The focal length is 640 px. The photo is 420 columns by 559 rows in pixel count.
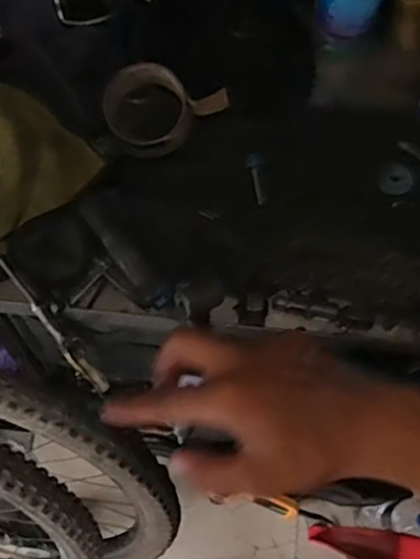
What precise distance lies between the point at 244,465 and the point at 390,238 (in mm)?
372

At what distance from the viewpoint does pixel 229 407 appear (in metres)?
0.362

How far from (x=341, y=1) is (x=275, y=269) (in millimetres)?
287

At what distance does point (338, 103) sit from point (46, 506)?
638 millimetres

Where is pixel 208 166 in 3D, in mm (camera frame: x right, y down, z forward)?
(-3, -119, 712)

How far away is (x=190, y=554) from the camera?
4.266 feet

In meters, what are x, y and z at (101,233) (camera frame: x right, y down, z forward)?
(-0.105, -0.044, 0.627)

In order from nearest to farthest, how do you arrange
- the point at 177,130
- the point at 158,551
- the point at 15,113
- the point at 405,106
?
the point at 15,113 → the point at 177,130 → the point at 405,106 → the point at 158,551

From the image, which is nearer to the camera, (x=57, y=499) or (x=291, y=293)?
(x=291, y=293)

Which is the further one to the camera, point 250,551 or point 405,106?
point 250,551

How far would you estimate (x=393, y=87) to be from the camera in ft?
2.530

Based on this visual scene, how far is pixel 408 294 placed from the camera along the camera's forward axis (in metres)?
0.641

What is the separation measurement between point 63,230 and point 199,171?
0.168 m

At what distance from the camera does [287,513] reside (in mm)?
1310

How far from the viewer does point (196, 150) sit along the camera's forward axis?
0.725 m

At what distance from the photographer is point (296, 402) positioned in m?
0.351

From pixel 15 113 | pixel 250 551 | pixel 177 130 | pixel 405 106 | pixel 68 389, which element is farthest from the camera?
pixel 250 551

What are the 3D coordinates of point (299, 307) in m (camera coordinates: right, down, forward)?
(0.086, 0.028, 0.630)

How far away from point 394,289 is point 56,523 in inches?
22.40

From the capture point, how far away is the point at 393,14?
2.514 ft

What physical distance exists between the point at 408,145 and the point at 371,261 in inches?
6.08

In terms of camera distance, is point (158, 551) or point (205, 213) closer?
point (205, 213)

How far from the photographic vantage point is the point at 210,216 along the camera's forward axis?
680 mm
